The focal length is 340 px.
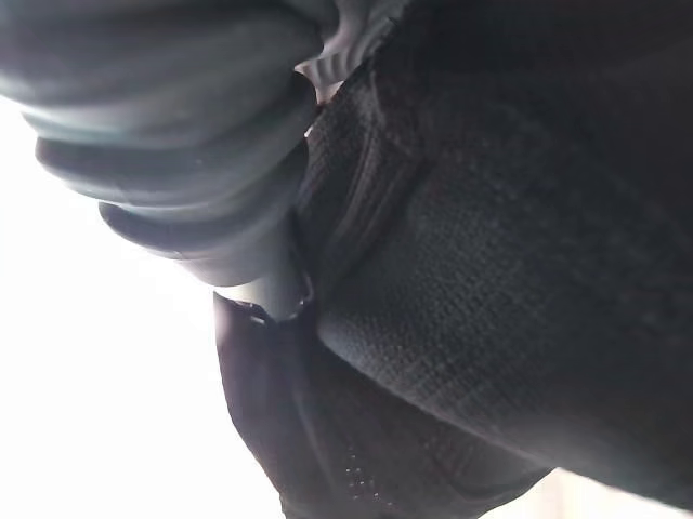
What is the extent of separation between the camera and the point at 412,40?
6.2 cm

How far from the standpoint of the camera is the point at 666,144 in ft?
0.15

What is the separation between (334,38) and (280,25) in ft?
0.09

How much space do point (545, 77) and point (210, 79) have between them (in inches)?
2.00

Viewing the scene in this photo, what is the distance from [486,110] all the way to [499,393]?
0.05 metres

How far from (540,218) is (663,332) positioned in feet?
0.08

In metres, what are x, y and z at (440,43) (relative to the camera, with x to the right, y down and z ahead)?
(0.019, -0.041, 0.059)

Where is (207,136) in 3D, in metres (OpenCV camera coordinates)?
(-0.022, -0.025, 0.061)

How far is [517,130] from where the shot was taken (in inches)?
2.10

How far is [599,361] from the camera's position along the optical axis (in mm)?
54

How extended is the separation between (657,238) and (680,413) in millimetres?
27

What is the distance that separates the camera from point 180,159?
0.06 meters

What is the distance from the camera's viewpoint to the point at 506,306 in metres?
0.06

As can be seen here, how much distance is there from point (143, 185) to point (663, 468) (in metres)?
0.10

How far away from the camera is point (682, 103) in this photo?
44mm

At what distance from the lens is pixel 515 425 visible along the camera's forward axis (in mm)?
65

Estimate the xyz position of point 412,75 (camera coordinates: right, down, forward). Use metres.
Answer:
(0.015, -0.037, 0.061)

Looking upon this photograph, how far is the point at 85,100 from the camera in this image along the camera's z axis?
4.5cm
